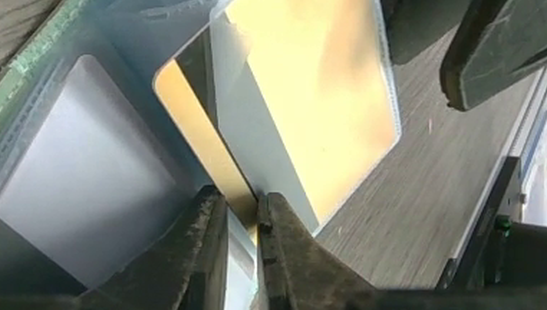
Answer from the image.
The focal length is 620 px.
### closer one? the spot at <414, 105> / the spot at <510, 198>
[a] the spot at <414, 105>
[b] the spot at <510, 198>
a

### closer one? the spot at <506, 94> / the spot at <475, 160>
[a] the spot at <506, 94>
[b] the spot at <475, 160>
b

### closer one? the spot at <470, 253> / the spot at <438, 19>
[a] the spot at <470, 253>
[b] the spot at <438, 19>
b

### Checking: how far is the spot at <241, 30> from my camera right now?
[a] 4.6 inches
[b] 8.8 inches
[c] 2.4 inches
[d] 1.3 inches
a

